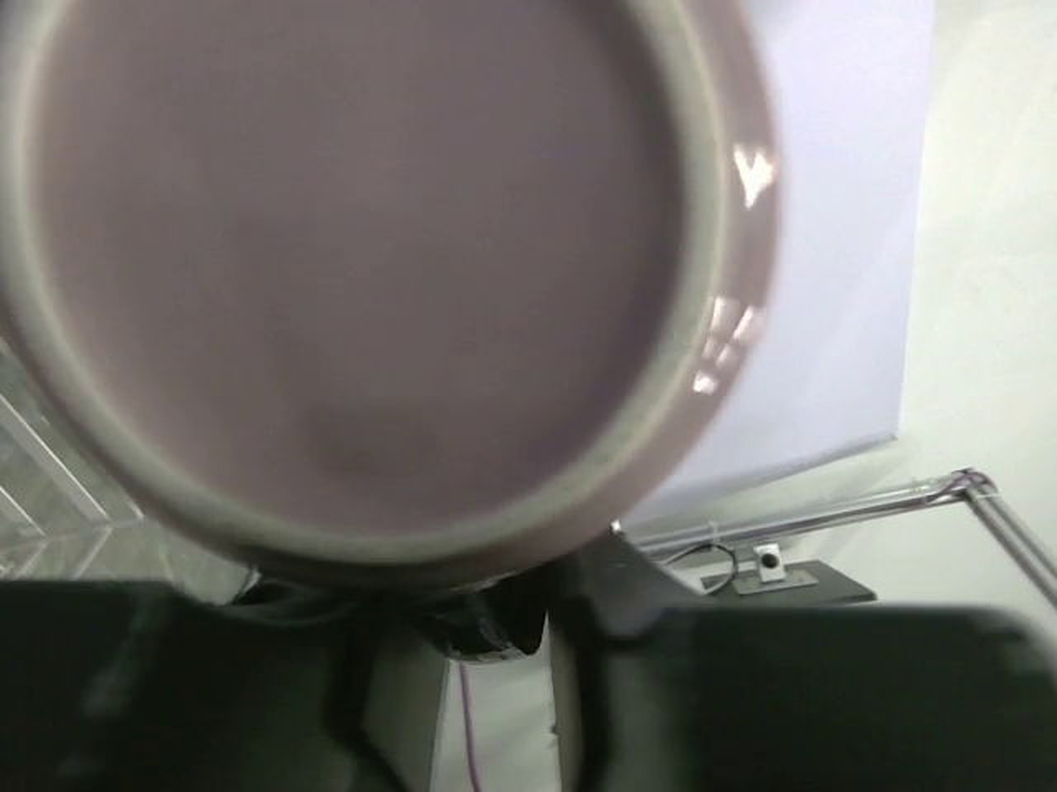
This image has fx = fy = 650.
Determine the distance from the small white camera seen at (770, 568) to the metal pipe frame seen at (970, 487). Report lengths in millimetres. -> 299 millimetres
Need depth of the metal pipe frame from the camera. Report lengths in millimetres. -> 908 millimetres
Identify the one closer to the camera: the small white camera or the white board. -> the white board
